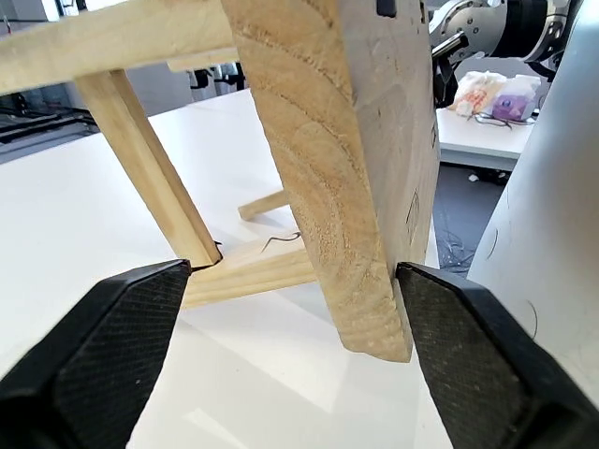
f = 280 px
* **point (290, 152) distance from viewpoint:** 3.3 in
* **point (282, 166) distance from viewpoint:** 3.4 in
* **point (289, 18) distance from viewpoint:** 2.7 in
